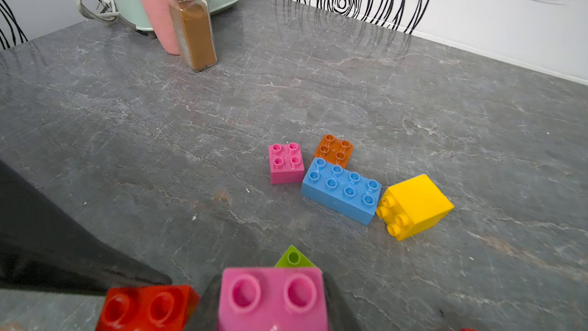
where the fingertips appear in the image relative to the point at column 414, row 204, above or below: below
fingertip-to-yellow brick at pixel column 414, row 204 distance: 14.4 cm
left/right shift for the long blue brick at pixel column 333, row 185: 5.3 cm right
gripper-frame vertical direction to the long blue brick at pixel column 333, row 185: down
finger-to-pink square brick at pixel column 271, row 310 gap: 2.7 cm
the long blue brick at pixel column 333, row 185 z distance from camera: 21.0 cm
